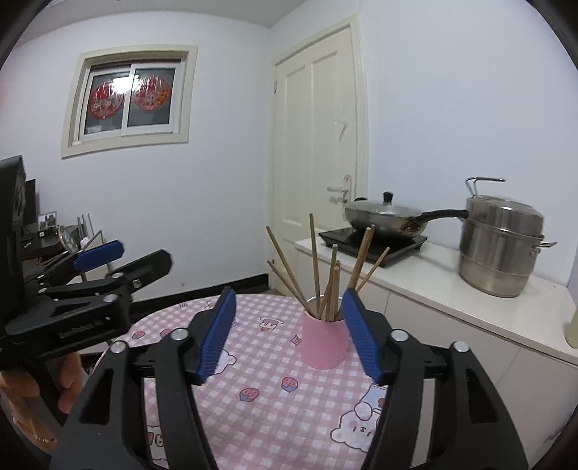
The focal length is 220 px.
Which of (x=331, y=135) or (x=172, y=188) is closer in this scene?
(x=331, y=135)

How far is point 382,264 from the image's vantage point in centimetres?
58.2

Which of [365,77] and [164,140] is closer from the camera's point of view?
[365,77]

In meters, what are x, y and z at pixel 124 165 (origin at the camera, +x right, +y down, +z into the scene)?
(-1.156, -0.493, 1.212)

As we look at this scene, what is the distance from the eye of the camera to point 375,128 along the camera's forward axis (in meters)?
0.958

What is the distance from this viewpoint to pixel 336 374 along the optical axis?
1.025ft

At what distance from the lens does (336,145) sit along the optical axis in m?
1.189

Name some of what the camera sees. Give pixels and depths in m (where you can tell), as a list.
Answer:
- lidded wok (387, 217): 0.613 m
- steel steamer pot (500, 246)
- white counter (452, 289): 0.438 m
- pink cup (322, 344): 0.311 m
- pink checked cloth (264, 409): 0.246 m

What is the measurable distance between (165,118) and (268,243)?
1382 millimetres

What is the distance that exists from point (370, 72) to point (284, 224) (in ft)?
4.099

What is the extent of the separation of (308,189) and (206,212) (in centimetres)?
79.3

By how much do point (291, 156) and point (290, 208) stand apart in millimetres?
387

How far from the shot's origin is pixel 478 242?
415mm

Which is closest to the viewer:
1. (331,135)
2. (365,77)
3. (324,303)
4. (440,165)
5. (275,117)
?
(324,303)

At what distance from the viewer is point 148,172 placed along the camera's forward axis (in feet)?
4.350

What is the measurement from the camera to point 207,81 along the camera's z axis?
136.3cm

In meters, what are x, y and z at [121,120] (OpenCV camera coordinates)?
(-1.244, -0.856, 1.156)

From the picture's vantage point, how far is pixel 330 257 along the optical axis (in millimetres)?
667
